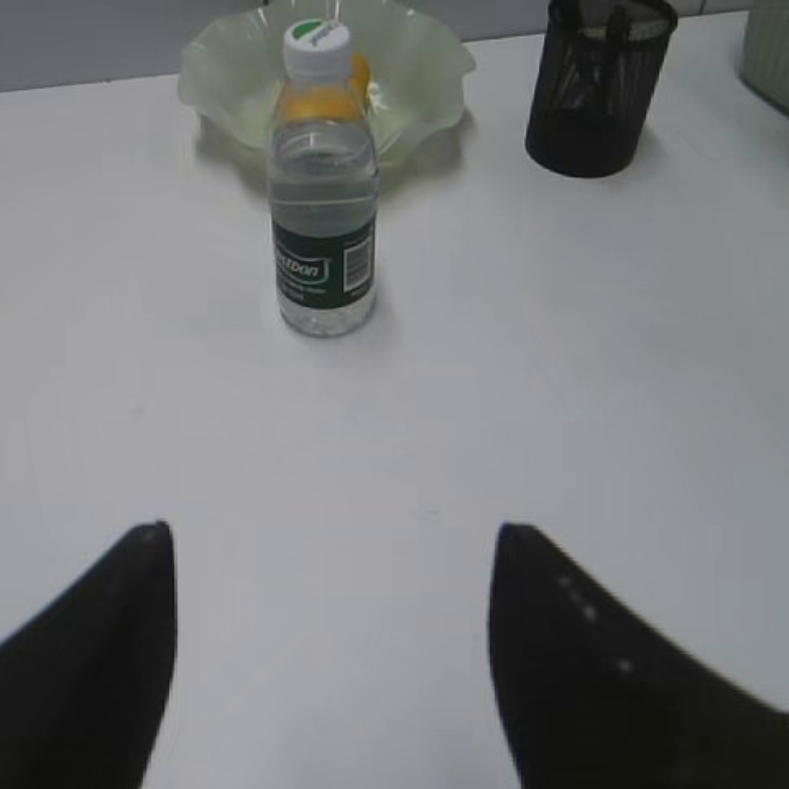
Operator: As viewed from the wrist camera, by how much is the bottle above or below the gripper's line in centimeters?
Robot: up by 2.9
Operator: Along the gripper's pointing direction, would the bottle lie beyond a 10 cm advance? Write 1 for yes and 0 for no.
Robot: 1
